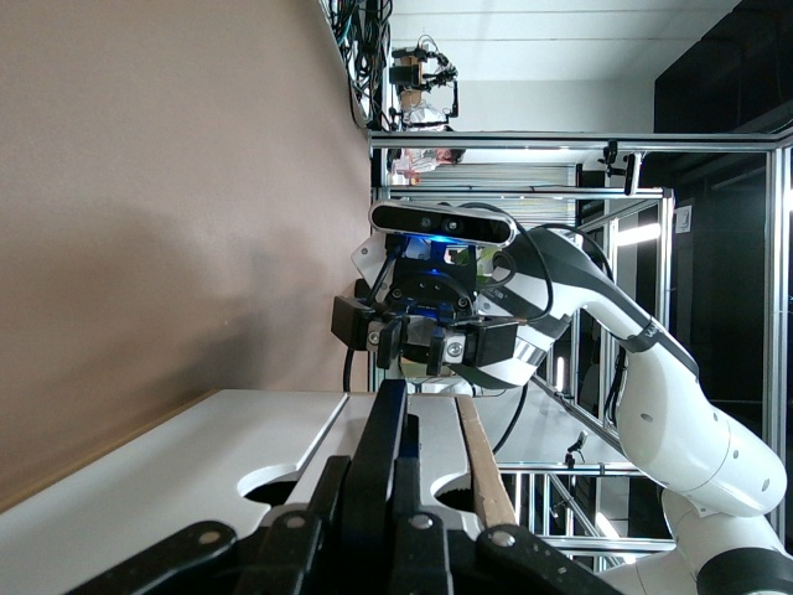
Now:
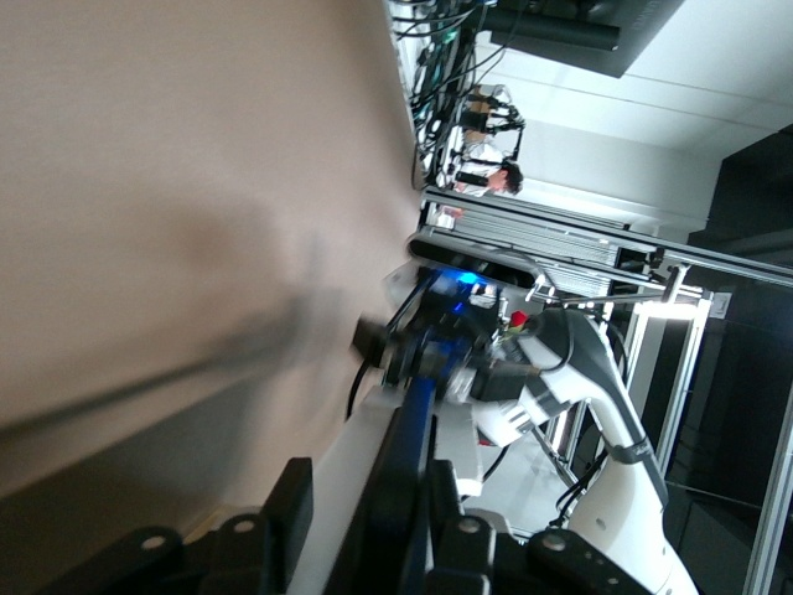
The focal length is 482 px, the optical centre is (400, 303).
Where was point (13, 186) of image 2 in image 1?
out of view
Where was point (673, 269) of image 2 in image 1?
[629, 157]
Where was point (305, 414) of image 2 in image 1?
[289, 329]
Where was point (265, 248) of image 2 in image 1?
[192, 87]
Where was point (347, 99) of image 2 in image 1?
out of view
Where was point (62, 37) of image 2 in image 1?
out of view
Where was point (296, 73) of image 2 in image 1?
out of view
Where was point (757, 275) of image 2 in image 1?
[710, 147]
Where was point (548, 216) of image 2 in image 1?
[497, 135]
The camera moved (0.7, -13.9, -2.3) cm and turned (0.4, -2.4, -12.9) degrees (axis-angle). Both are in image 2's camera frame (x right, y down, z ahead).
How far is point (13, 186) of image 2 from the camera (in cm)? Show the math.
In image 1: out of view, so can't triangulate
Depth by eye ≈ 15.5 cm
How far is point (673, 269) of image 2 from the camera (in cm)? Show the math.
In image 1: (629, 157)
Lens distortion: small
Without the rotation = (629, 157) rotated by (-0.4, 2.4, 12.9) degrees = (681, 216)
Disparity in y = 216 − 269 = -53 px
Pixels from centre = 216 − 303 = -87 px
Depth = (focal length × move down − pixels from centre × move ahead) / disparity = (482 × (-13.9) − (-87) × (-2.3)) / (-53) = (-6699.8 − 200.1) / (-53) = -6899.9 / (-53) = 130.2 cm
